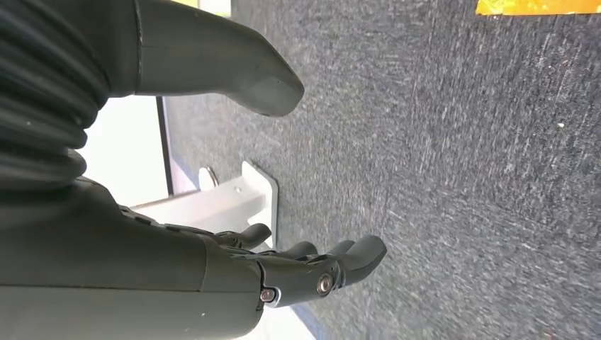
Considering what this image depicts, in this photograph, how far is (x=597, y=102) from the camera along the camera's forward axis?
0.470 meters

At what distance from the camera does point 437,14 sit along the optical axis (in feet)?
2.135

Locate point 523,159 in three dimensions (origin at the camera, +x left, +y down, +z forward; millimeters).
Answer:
(-420, -28, 566)

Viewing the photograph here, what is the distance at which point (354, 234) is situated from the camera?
3.385ft

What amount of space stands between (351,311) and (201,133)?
177.6cm

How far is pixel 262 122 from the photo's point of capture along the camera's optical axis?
144.4 centimetres

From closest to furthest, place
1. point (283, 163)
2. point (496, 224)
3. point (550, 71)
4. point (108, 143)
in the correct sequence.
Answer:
1. point (550, 71)
2. point (496, 224)
3. point (283, 163)
4. point (108, 143)

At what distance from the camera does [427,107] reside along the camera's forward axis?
2.341 ft

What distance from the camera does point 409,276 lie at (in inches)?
33.81

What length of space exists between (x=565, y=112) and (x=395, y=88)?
0.361 m

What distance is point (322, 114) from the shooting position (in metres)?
1.058

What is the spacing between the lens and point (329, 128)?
103.9cm

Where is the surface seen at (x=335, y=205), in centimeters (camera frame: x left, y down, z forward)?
(-12.9, 11.0, 108.7)

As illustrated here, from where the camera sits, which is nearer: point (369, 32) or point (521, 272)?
point (521, 272)

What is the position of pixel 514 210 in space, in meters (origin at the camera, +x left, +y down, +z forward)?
(-0.425, 0.071, 0.595)

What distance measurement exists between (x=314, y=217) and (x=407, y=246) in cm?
44.7

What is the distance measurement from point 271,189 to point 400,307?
75.1 cm

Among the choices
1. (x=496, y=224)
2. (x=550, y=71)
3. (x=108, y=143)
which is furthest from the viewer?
(x=108, y=143)

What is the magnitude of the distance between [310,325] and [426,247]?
0.833 m

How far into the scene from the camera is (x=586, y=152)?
0.490 m

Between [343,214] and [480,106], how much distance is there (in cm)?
56.7

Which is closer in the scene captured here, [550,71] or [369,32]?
[550,71]
